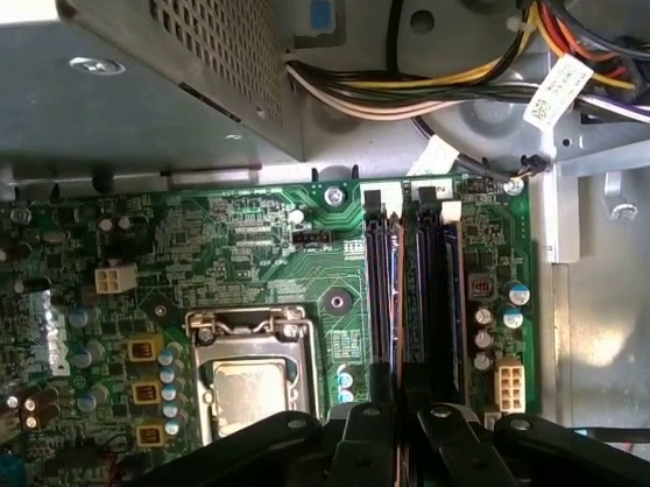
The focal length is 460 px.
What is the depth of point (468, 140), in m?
0.195
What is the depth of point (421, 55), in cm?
19.2
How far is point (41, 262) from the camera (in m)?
0.194
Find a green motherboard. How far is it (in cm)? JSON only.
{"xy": [115, 289], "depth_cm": 18.4}
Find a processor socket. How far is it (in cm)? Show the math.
Location: (255, 353)
Endpoints: (197, 378), (315, 361)
Size in pixels = √((315 - 197)² + (378 - 361)²) = 119 px
Real size ≈ 5.0 cm
Distance from the camera = focal length · real size / size in pixels = 460 · 5.0 / 119 = 19.3 cm
